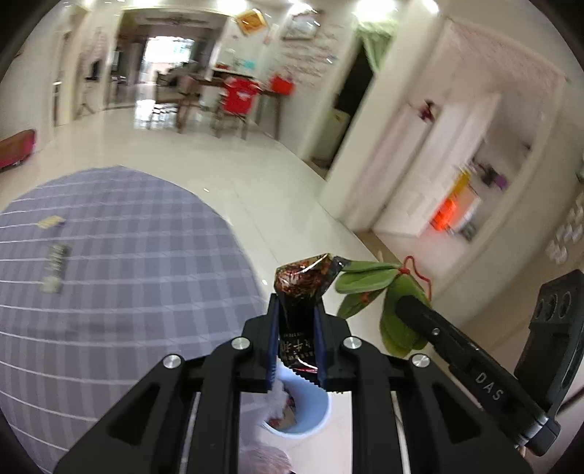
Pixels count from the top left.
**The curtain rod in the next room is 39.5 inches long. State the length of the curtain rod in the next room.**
39.5 inches

**depth from camera for the light blue trash bin @ (x=323, y=408)**
Estimated at 0.57 metres.

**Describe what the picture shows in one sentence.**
A black gripper holds a crumpled dark brown wrapper above a light blue bin, beside a checked surface in a bright room with red chair-like furniture in the background.

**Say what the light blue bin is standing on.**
The light blue bin is on the pale floor.

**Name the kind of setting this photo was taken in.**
It is an indoor room that looks like part of a home.

**Between the point @ (x=438, y=175) and the dark brown foil snack wrapper @ (x=301, y=277), which is further from where the shot was taken?**
The point @ (x=438, y=175) is further.

